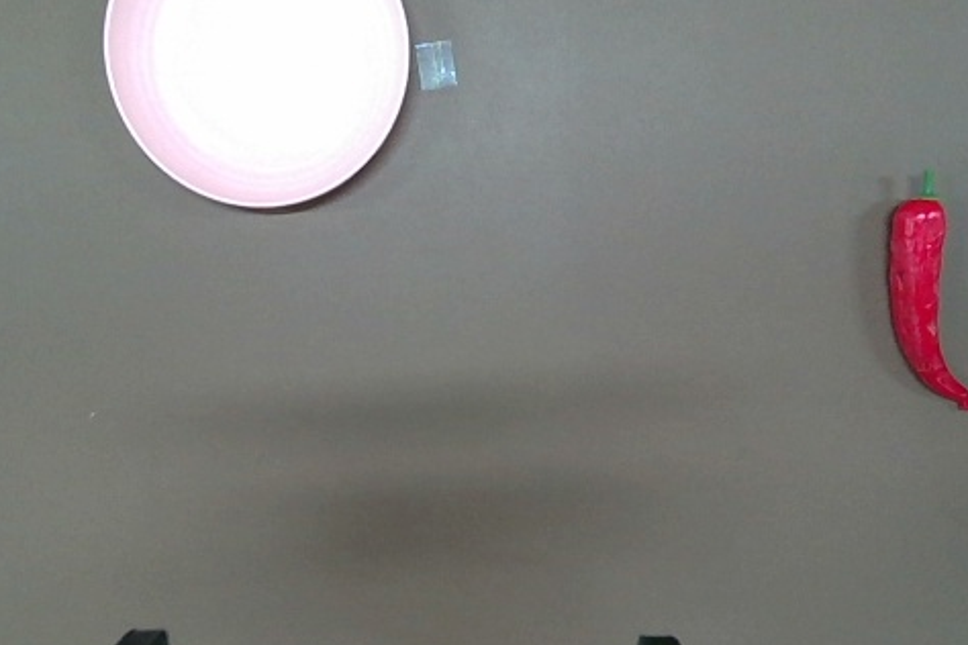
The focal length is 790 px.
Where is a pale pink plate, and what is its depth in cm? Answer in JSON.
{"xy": [256, 27], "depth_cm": 52.3}
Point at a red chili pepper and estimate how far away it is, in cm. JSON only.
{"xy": [920, 229], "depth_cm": 52.9}
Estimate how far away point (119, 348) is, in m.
0.569
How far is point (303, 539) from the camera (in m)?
0.592
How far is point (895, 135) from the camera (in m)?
0.541
